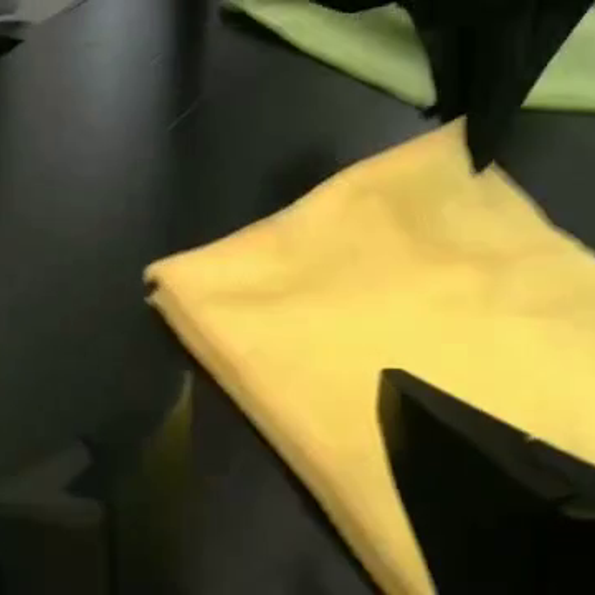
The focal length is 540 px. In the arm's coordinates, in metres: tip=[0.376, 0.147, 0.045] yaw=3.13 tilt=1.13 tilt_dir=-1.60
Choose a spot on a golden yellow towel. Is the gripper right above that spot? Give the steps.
Golden yellow towel: at (412, 273)
Where the gripper would land: (265, 501)
Error right in the image ≈ 0.058 m
Error up in the image ≈ 0.084 m
Image right, in the arm's axes = (cos(yaw), sin(yaw)) = (cos(3.13), sin(3.13)) = (-1.000, 0.012)
Image up, in the arm's axes = (-sin(yaw), cos(yaw)) = (-0.012, -1.000)
Move = error right · image right + error up · image up = 0.058 · (-1.000, 0.012) + 0.084 · (-0.012, -1.000) = (-0.059, -0.083) m
Target = tip + move = (0.376, 0.147) + (-0.059, -0.083) = (0.317, 0.064) m
Length of the move = √((-0.059)² + (-0.083)²) = 0.102 m
Lined up (within 0.02 m)? 0.102 ≥ 0.02, so no
